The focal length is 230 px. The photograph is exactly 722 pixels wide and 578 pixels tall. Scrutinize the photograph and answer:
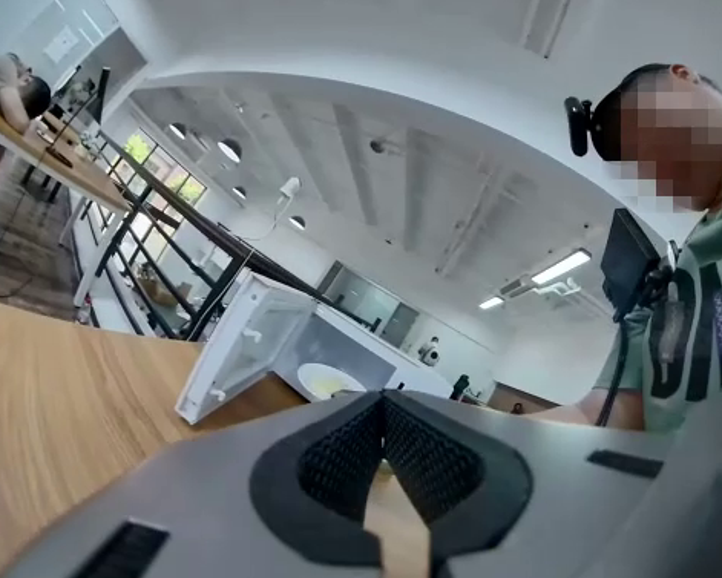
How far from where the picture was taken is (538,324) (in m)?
4.644

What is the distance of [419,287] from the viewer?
19.523 ft

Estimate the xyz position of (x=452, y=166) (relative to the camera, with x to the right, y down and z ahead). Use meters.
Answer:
(1.335, -1.799, 2.972)

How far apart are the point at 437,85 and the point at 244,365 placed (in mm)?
1614

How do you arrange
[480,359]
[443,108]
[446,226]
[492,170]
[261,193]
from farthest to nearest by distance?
[261,193], [480,359], [446,226], [492,170], [443,108]

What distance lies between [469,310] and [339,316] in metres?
5.778

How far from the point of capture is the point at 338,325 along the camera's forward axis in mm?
617

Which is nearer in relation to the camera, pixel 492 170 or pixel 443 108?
pixel 443 108

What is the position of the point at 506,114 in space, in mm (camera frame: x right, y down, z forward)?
(773, -940, 914)

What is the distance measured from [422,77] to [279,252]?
602.6 centimetres

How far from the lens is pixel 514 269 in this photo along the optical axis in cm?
400.0

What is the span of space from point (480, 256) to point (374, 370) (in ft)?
15.342

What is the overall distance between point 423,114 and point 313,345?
1.307 meters

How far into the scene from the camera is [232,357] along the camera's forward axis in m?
0.311

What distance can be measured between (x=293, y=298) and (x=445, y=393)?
1.295ft

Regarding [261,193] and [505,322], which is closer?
[505,322]

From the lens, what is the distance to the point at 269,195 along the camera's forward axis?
244.25 inches

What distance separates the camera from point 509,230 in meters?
3.281

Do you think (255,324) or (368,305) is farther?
(368,305)

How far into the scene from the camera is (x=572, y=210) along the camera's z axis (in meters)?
2.134

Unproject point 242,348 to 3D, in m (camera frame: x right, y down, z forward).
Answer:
(-0.183, 0.093, 0.337)

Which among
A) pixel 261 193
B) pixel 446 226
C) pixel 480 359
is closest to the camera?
pixel 446 226

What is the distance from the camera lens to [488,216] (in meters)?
3.354
